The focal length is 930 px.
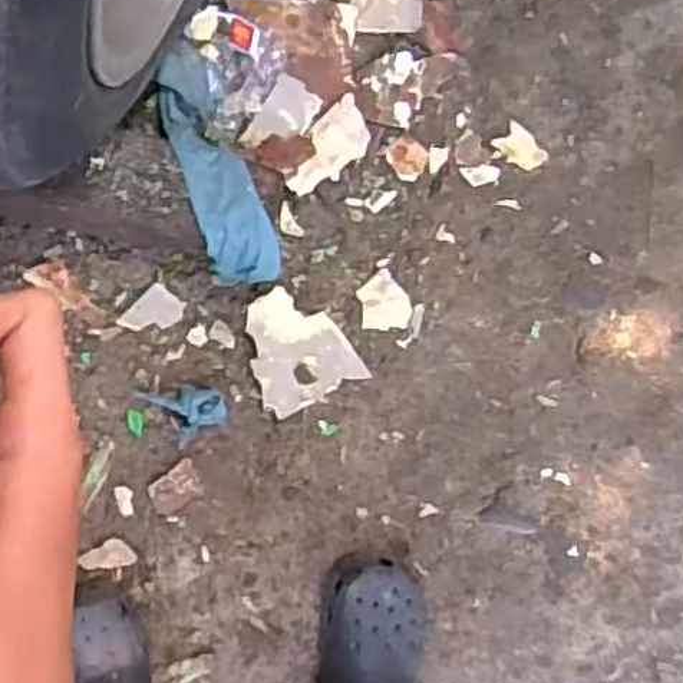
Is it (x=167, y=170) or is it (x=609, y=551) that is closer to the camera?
(x=167, y=170)

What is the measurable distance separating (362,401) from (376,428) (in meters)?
0.032

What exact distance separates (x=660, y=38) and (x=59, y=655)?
84.3 centimetres

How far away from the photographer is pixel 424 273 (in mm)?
931

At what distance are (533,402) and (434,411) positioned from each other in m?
0.108

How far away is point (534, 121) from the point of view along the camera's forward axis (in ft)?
2.992

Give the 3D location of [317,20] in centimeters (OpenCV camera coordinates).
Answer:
(-2.2, -30.8, 86.6)

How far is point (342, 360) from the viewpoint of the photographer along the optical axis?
93.4cm

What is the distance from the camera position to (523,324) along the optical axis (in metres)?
0.958

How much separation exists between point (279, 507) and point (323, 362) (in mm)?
152

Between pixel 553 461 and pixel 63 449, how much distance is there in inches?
29.75

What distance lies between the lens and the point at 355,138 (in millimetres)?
886

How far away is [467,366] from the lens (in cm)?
94.5

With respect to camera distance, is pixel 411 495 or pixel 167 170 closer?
pixel 167 170

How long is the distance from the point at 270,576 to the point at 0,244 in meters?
0.418

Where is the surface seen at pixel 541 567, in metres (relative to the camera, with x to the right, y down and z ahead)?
(0.211, 0.235, 0.984)

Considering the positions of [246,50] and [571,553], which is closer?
[246,50]

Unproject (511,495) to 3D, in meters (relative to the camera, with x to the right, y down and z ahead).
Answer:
(0.179, 0.159, 0.973)

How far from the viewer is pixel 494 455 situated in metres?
0.965

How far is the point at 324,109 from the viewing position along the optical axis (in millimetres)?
880

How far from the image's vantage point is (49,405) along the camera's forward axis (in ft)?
0.942
